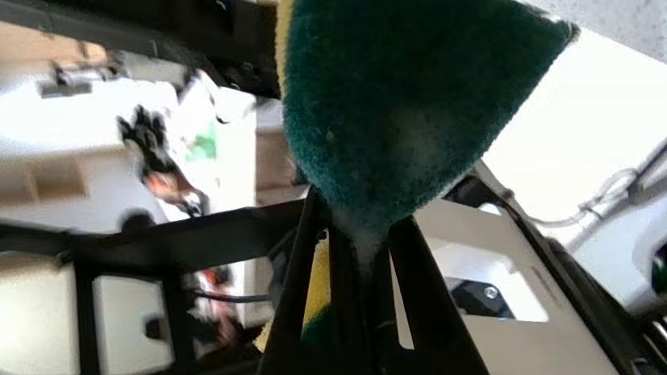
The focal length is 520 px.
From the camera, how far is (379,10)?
9.8cm

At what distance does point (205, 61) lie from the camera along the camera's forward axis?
0.495 m

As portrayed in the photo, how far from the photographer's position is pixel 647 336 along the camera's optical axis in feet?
2.774

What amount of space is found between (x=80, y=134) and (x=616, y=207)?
3038 millimetres

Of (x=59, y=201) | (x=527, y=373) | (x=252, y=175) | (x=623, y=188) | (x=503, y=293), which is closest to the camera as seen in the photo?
(x=527, y=373)

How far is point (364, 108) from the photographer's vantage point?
97mm

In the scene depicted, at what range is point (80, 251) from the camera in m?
0.251

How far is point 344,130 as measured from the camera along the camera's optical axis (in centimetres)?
9.7

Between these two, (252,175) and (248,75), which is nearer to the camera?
(248,75)

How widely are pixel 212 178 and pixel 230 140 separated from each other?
264 mm

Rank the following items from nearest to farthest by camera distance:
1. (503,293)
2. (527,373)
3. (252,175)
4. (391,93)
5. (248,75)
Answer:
(391,93), (527,373), (503,293), (248,75), (252,175)

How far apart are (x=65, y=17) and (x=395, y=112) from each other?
45.5cm

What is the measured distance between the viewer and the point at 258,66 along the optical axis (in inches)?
20.17

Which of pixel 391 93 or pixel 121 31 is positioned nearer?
pixel 391 93

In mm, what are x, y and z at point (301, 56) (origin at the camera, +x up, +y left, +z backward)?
(24, 6, -98)

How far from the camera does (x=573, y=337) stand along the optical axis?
0.395m

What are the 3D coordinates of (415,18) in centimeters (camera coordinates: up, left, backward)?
(3.1, -1.5, -9.8)

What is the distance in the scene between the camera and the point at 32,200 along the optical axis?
4.793 m

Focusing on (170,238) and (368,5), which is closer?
(368,5)

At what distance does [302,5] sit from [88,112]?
3.420m

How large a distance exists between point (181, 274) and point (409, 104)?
0.221 metres

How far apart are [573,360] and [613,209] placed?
83.1 cm

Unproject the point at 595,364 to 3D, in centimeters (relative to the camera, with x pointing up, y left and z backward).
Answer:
(-13.1, -19.2, -38.6)
